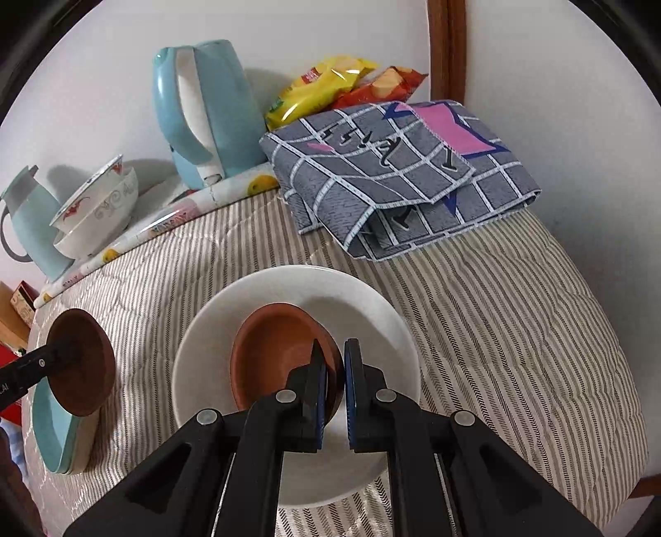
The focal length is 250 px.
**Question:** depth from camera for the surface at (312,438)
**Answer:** 64mm

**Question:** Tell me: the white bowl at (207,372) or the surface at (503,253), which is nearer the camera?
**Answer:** the white bowl at (207,372)

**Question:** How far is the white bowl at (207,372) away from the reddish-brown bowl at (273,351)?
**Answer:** 42mm

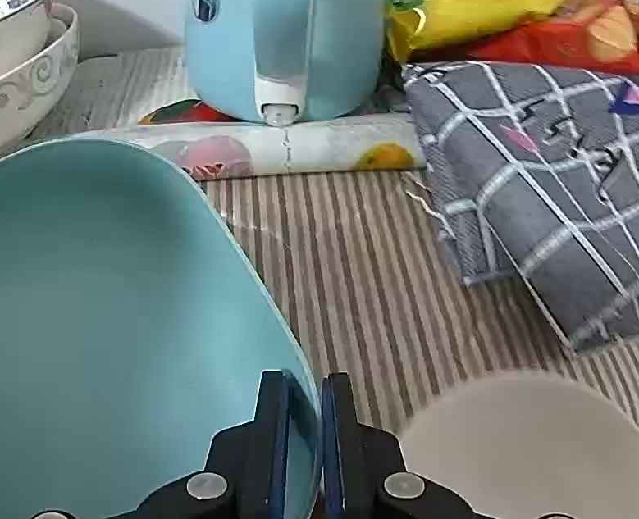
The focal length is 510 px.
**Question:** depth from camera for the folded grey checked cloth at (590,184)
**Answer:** 276mm

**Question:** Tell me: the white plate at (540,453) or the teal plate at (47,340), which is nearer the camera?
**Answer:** the teal plate

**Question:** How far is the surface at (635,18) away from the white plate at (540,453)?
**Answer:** 339mm

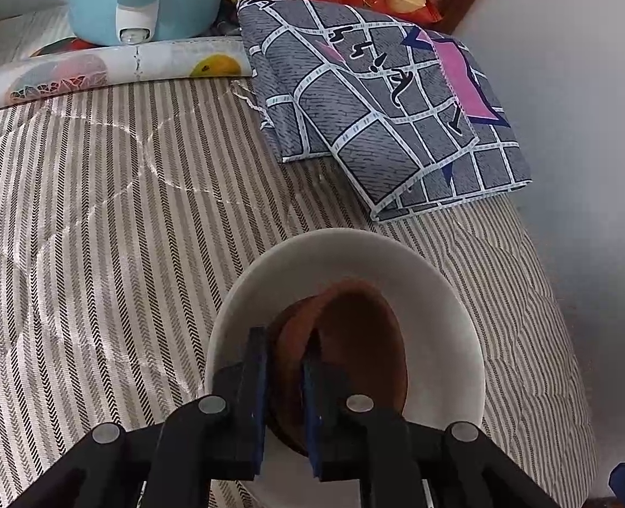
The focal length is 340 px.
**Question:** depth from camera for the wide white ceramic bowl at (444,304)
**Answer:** 153mm

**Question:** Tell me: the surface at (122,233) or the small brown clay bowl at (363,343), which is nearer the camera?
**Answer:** the small brown clay bowl at (363,343)

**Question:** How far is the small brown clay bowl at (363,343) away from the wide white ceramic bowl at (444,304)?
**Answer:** 46mm

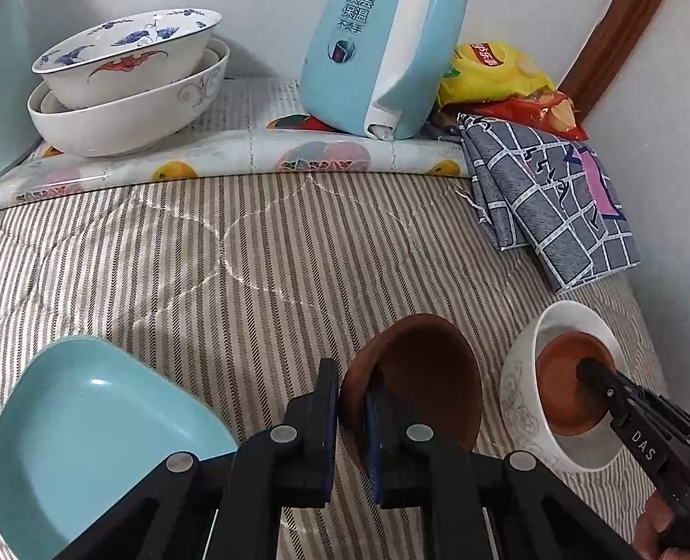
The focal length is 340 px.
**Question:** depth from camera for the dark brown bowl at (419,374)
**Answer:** 134mm

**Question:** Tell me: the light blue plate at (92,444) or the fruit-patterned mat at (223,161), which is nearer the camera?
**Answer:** the light blue plate

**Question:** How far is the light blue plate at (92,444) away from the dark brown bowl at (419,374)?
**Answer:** 176mm

